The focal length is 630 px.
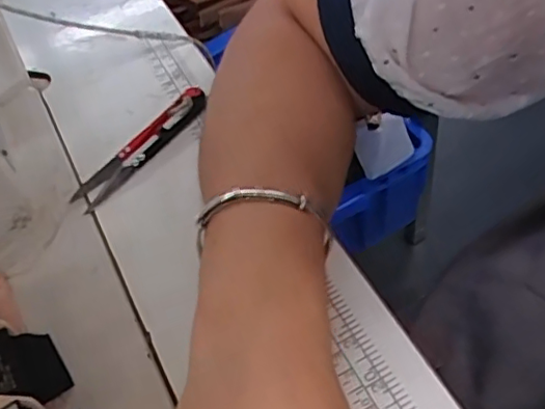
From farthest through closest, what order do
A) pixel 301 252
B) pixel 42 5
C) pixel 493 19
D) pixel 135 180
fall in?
1. pixel 42 5
2. pixel 135 180
3. pixel 493 19
4. pixel 301 252

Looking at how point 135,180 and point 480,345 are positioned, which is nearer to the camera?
point 135,180

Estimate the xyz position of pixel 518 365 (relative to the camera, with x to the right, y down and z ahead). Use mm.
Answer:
(171, 113, 433)

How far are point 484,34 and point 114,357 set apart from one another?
243 mm

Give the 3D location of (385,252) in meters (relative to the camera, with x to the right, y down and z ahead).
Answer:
(0.203, 0.087, 1.125)

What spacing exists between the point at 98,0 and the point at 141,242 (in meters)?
0.323

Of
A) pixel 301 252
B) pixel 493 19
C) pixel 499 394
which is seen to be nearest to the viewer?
pixel 301 252

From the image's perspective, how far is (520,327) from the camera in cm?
45.1

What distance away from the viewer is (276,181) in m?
0.313

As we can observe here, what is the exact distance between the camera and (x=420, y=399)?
288 millimetres

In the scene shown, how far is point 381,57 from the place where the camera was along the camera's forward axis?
0.307 metres

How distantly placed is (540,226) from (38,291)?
404 millimetres

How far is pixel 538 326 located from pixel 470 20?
0.248 metres

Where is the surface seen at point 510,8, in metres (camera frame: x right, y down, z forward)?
(0.110, -0.090, 0.286)

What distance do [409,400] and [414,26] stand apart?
18.0 cm

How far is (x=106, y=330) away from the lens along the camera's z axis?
33.3cm

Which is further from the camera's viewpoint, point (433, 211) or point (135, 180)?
point (433, 211)

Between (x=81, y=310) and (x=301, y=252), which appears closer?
(x=301, y=252)

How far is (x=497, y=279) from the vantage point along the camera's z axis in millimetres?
497

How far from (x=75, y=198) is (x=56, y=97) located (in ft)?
0.308

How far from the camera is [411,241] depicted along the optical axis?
1.151 m

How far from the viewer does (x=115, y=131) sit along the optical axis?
0.416 meters

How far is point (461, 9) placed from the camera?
298 mm
